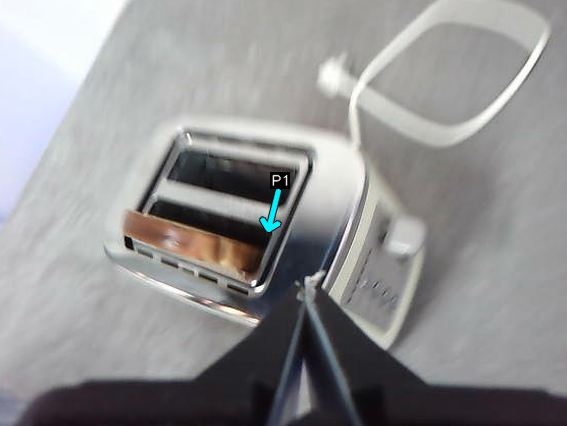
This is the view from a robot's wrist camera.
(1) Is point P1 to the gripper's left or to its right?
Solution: Left.
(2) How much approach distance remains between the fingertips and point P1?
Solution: 197 millimeters.
